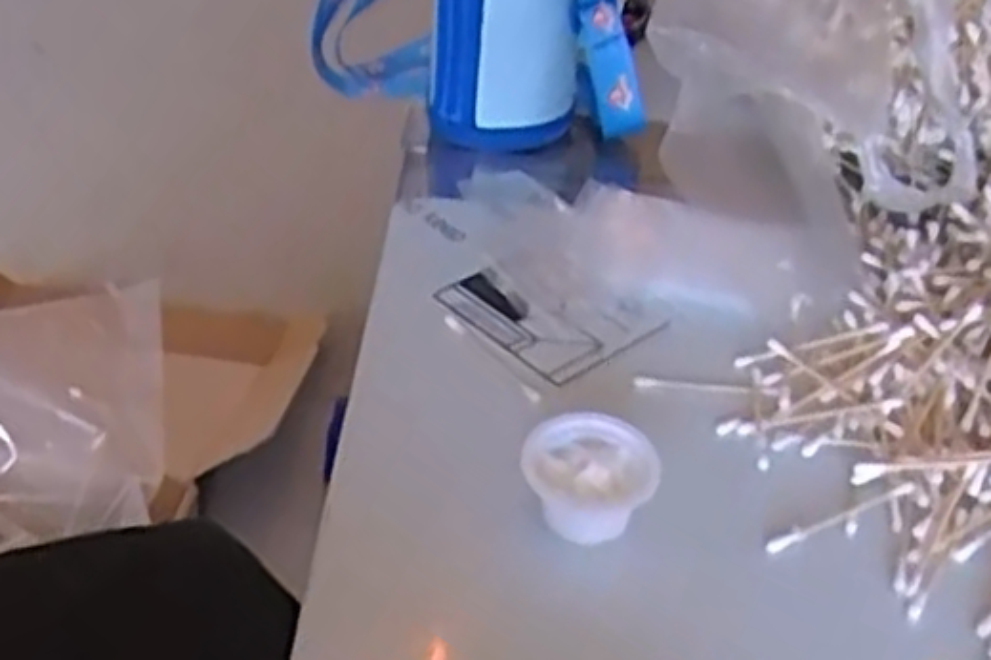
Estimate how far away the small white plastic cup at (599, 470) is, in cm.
49.3
